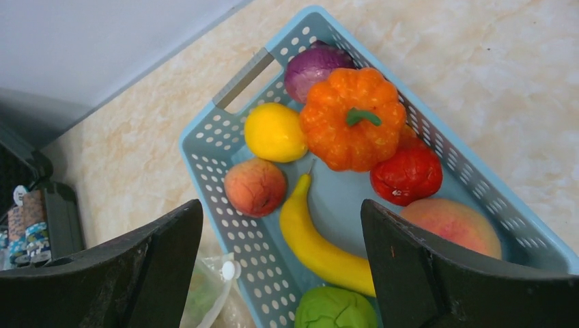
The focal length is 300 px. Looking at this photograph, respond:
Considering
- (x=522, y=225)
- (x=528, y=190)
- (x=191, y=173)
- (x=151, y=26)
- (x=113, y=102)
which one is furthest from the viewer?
(x=113, y=102)

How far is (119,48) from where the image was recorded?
0.501m

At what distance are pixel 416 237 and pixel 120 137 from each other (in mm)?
566

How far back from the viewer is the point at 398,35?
0.324 meters

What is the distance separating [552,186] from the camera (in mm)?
237

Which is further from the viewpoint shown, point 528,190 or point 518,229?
point 528,190

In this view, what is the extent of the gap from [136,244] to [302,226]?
22.0 centimetres

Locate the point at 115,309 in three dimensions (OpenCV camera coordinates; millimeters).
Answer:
(-43, 35, 71)

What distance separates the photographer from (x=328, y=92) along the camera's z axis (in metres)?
0.218

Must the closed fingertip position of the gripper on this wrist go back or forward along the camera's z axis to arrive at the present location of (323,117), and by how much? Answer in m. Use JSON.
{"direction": "forward", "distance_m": 0.070}

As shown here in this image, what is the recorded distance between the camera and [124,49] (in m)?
0.505

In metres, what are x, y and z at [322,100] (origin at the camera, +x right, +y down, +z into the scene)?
(0.024, -0.048, 0.220)

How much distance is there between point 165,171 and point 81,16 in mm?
258

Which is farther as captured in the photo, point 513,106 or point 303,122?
point 513,106

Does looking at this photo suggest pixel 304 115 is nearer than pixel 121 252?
No

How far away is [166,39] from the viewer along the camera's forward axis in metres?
0.505

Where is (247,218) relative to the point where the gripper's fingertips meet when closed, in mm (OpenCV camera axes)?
(-43, 38, 180)

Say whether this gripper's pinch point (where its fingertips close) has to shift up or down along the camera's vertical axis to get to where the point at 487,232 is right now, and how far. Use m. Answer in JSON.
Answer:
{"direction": "down", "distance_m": 0.026}

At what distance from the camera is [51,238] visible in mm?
480

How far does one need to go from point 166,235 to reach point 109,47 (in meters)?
0.524

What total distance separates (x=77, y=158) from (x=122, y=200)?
0.637ft

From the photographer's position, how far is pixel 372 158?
0.711 feet

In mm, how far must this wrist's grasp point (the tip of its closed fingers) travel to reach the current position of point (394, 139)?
111

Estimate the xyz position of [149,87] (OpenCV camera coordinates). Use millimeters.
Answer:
(-251, -140, 523)

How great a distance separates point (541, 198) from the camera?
0.238 meters

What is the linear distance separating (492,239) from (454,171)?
6.8 centimetres

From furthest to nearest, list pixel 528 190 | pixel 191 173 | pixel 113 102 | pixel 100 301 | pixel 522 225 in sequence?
1. pixel 113 102
2. pixel 191 173
3. pixel 528 190
4. pixel 522 225
5. pixel 100 301
